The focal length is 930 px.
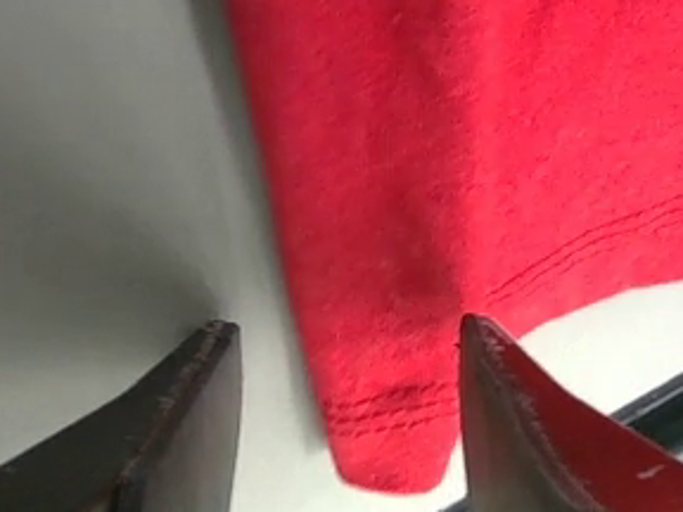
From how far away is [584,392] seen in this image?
24.5 centimetres

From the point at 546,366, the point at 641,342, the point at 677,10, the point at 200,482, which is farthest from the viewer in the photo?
the point at 641,342

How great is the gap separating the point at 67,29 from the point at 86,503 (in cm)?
5.8

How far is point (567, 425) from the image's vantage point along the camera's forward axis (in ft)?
0.320

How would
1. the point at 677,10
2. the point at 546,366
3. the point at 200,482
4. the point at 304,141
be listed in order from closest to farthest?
the point at 200,482 → the point at 304,141 → the point at 677,10 → the point at 546,366

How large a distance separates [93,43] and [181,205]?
0.095 feet

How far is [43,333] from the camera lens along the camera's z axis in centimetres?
12.9

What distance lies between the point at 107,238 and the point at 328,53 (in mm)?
39

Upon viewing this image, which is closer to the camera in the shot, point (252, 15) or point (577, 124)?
point (252, 15)

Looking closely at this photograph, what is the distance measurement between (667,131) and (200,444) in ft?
0.381

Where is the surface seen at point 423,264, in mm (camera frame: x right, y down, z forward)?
(14, 1, 155)

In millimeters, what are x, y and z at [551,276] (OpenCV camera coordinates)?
(42, 4, 187)

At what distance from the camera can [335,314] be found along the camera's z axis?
0.511 feet

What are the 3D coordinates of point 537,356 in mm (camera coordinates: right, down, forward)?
(46, 24, 219)

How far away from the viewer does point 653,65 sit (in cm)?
16.5

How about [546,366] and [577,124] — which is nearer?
[577,124]

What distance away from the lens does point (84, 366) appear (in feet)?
0.450

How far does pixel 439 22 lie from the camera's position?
12.8 cm

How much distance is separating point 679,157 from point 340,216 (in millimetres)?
80

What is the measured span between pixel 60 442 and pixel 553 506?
0.160 feet

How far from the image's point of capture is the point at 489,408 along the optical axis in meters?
0.112

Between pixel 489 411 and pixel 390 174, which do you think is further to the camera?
pixel 390 174

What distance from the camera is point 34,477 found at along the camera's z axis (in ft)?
0.274
